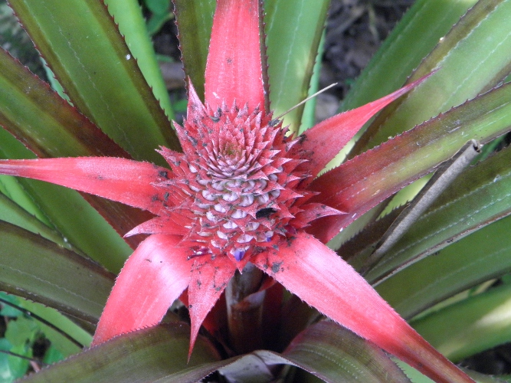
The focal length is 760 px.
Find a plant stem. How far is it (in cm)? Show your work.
Pixel: (245, 309)
Endpoints: (244, 352), (247, 263)
Span in pixels = √((247 - 244)² + (352 - 263)²) = 89 px
Real span ≈ 5.8 cm
Distance = focal length × real span / span in pixels = 760 × 5.8 / 89 = 49.5 cm
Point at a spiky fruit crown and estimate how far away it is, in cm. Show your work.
Pixel: (231, 181)
Endpoints: (221, 253), (245, 105)
Span in pixels = √((245 - 221)² + (253 - 105)²) = 150 px
Real span ≈ 8.1 cm
Distance = focal length × real span / span in pixels = 760 × 8.1 / 150 = 41.0 cm
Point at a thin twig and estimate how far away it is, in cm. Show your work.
Pixel: (424, 201)
Endpoints: (362, 271), (476, 142)
Span in pixels = √((476 - 362)² + (271 - 142)²) = 172 px
Real span ≈ 8.7 cm
Distance = focal length × real span / span in pixels = 760 × 8.7 / 172 = 38.4 cm
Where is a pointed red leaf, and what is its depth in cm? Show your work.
Pixel: (344, 129)
Endpoints: (310, 156), (431, 73)
Span in pixels = √((431 - 310)² + (156 - 73)²) = 147 px
Real span ≈ 8.5 cm
Distance = focal length × real span / span in pixels = 760 × 8.5 / 147 = 43.9 cm
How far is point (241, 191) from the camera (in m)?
0.401
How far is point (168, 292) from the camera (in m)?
0.433
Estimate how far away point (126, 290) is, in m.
0.432
